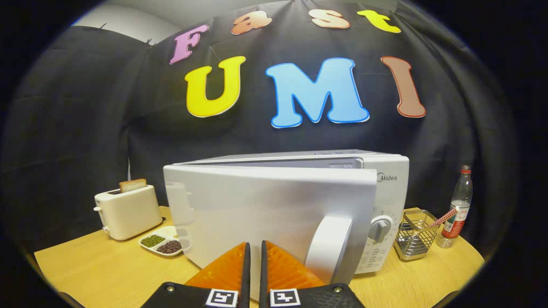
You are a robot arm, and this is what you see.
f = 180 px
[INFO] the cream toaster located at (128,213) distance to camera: 0.362 meters
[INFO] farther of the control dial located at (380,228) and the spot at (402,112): the spot at (402,112)
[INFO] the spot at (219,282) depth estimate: 0.068 meters
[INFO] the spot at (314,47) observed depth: 0.576 meters
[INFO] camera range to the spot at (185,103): 0.689 meters
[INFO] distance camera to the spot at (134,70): 0.735 meters
